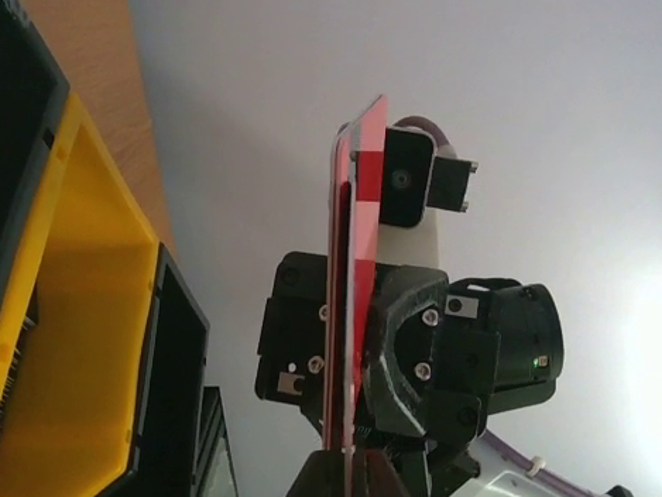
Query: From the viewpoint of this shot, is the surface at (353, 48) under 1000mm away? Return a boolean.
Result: true
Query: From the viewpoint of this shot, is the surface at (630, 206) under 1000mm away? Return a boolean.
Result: true
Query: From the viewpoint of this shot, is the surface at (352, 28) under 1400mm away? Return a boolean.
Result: true
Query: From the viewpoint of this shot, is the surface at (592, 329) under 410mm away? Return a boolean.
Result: false
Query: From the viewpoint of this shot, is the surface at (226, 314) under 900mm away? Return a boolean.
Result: true
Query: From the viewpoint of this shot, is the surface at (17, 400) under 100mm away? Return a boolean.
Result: false
